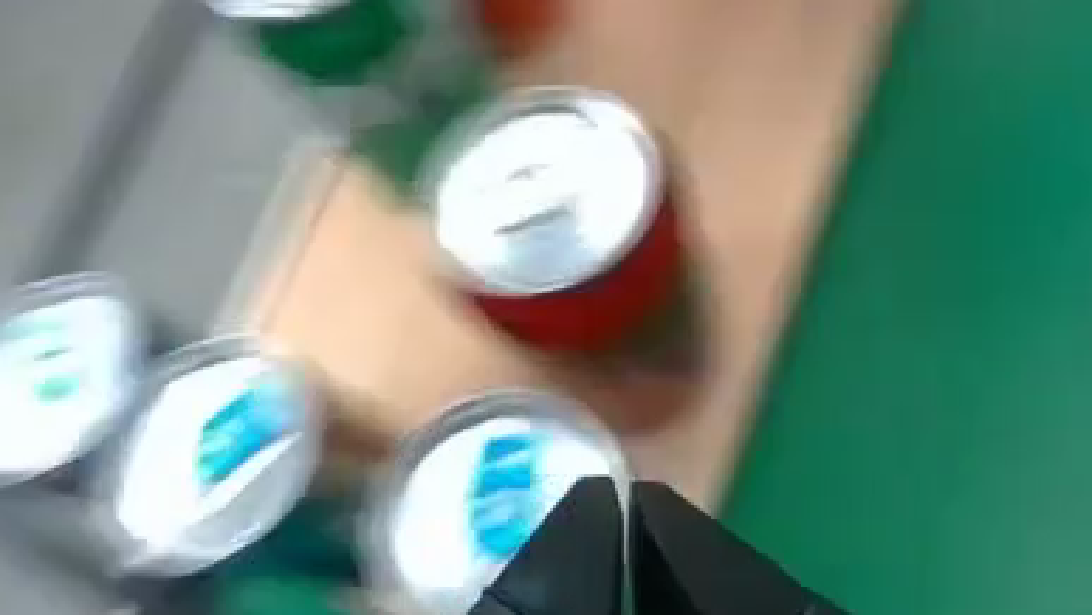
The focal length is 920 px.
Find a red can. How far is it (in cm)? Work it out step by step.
Position in the image: (551, 176)
Endpoints: (533, 88), (579, 352)
Size in pixels = √((579 - 533)² + (352 - 88)²) = 268 px
Real size ≈ 6.5 cm
Depth = focal length · real size / size in pixels = 920 · 6.5 / 268 = 22.3 cm
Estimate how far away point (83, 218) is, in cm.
159.5
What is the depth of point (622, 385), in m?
0.268
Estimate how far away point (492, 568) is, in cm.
17.8
